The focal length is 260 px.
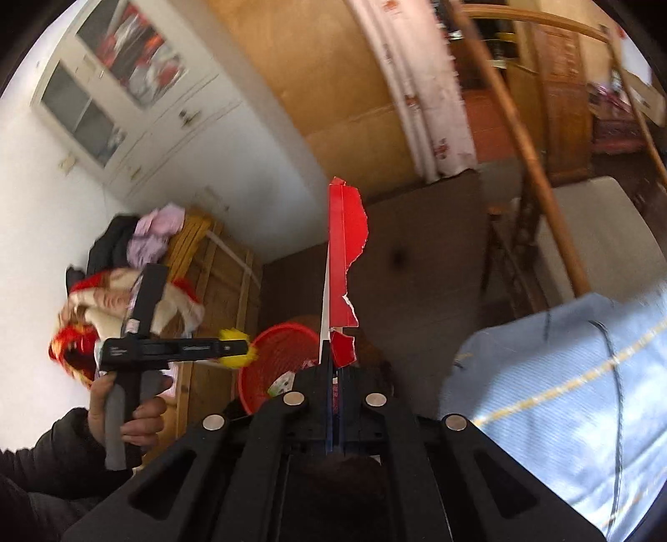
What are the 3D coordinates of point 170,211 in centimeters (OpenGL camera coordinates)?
(-70.1, 31.0, -90.1)

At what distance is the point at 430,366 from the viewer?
0.897 m

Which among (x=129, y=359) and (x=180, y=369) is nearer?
(x=129, y=359)

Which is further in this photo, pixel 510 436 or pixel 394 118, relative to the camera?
pixel 394 118

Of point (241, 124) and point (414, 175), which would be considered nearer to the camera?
point (241, 124)

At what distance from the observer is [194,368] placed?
83.0cm

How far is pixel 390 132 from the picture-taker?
4.027 feet

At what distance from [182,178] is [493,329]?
1217 millimetres

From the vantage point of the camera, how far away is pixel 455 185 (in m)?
1.279

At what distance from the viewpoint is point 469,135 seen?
1194mm

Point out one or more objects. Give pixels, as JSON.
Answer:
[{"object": "light blue cloth", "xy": [562, 395]}]

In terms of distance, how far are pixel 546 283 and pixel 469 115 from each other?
1.789 meters

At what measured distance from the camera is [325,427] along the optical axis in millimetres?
71

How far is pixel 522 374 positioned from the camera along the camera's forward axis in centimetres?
14.8

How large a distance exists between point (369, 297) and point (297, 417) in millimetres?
1086

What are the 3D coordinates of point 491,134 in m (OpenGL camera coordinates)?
(1.267, 1.220, -1.533)

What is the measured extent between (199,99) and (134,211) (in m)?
0.728

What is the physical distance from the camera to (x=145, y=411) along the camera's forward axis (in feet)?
0.586
